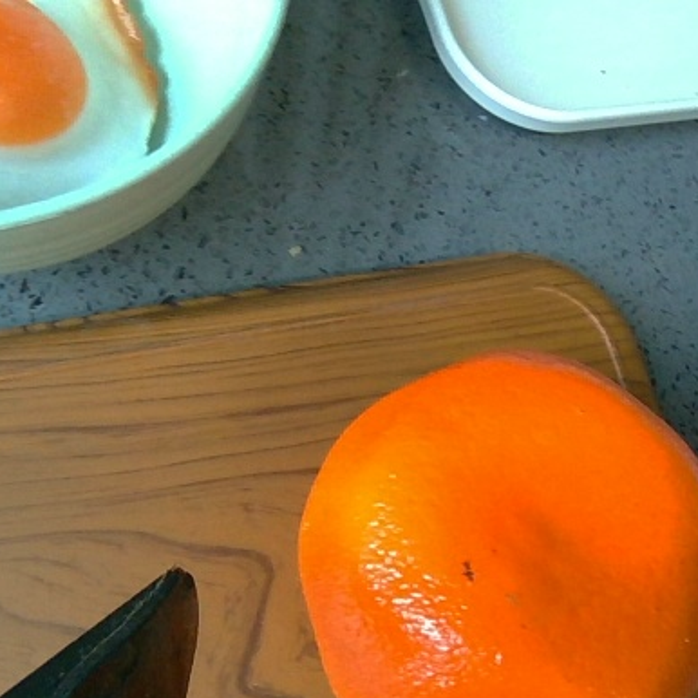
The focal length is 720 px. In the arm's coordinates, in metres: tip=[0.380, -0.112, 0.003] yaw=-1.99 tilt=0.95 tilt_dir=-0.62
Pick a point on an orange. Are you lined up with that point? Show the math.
Orange: pixel (516, 552)
Where the gripper would land if lowered straight down: (479, 596)
Error right in the image ≈ 0.006 m
Error up in the image ≈ 0.007 m
Image right, in the arm's axes = (cos(yaw), sin(yaw)) = (cos(-1.99), sin(-1.99)) = (-0.407, -0.913)
Image up, in the arm's axes = (-sin(yaw), cos(yaw)) = (0.913, -0.407)
Move = error right × image right + error up × image up = 0.006 × (-0.407, -0.913) + 0.007 × (0.913, -0.407) = (0.004, -0.008) m
Target = tip + move = (0.380, -0.112) + (0.004, -0.008) = (0.384, -0.120) m
Distance to move = √(0.004² + (-0.008)²) = 0.009 m
Lined up (within 0.02 m)? 0.009 < 0.02, so yes
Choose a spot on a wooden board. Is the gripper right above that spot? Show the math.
Wooden board: pixel (29, 471)
Where the gripper would land if lowered straight down: (479, 596)
Error right in the image ≈ -0.075 m
Error up in the image ≈ 0.031 m
Image right, in the arm's axes = (cos(yaw), sin(yaw)) = (cos(-1.99), sin(-1.99)) = (-0.407, -0.913)
Image up, in the arm's axes = (-sin(yaw), cos(yaw)) = (0.913, -0.407)
Move = error right × image right + error up × image up = -0.075 × (-0.407, -0.913) + 0.031 × (0.913, -0.407) = (0.059, 0.056) m
Target = tip + move = (0.380, -0.112) + (0.059, 0.056) = (0.439, -0.056) m
Distance to move = √(0.059² + 0.056²) = 0.081 m
Lined up (within 0.02 m)? 0.081 ≥ 0.02, so no
